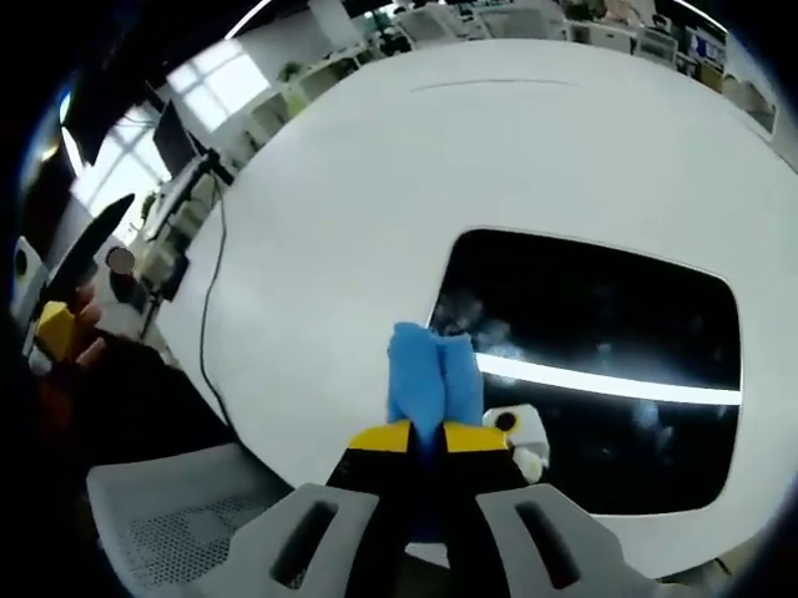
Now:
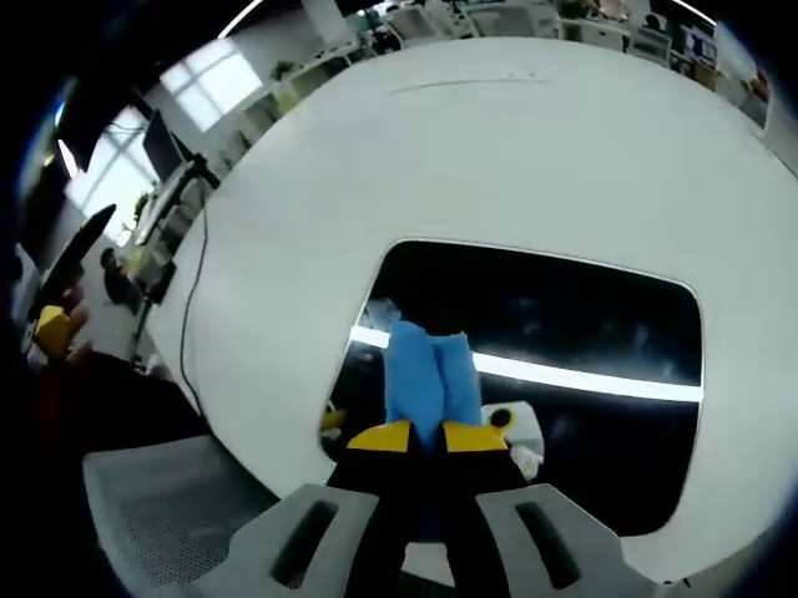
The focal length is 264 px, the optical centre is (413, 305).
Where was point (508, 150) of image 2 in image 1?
[550, 148]
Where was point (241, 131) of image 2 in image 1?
[248, 132]
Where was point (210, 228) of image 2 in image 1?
[228, 223]
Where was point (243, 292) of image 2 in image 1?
[273, 287]
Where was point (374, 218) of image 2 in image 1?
[424, 209]
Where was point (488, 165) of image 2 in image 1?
[533, 161]
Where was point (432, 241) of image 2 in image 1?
[493, 232]
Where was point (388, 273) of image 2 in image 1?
[451, 264]
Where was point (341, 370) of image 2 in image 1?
hidden
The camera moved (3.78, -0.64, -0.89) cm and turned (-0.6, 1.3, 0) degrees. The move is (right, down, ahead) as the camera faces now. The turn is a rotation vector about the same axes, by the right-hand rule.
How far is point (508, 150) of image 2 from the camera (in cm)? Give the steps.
In image 1: (550, 148)
Lens distortion: too large to triangulate
Estimated depth ≈ 20.6 cm
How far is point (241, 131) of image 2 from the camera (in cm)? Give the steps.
In image 1: (248, 132)
Lens distortion: too large to triangulate
Estimated depth ≈ 304.5 cm
